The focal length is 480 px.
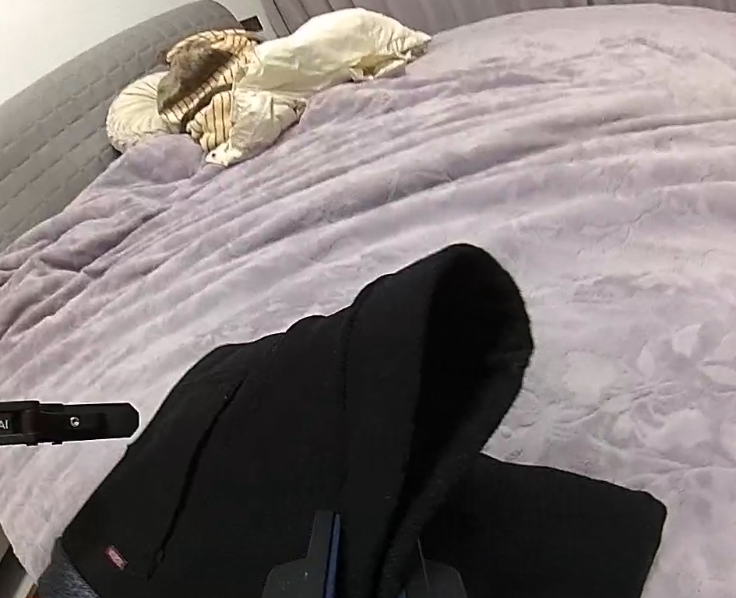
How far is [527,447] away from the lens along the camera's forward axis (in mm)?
213

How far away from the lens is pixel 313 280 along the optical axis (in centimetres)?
41.9

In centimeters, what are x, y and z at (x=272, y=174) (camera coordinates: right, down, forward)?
(-14.6, -20.0, 72.6)

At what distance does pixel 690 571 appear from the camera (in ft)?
0.439

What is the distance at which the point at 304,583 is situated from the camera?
81mm

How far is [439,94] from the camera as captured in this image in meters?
0.765

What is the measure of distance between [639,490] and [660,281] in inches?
5.70

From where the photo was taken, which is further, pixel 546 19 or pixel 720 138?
pixel 546 19

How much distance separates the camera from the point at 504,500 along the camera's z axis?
0.178 m

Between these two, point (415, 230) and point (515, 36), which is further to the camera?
point (515, 36)

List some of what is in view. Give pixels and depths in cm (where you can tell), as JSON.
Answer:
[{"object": "lilac bed", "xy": [646, 265], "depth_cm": 27.5}, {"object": "black pants", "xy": [296, 467]}]

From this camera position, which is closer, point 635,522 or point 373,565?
point 373,565

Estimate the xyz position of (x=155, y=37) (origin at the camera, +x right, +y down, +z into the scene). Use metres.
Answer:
(-0.691, -0.931, 1.341)

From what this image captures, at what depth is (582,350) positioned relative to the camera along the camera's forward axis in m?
0.245

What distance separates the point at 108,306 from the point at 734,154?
0.728m

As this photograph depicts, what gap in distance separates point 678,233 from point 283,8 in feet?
7.213

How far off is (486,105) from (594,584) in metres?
0.592

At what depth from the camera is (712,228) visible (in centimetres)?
27.2
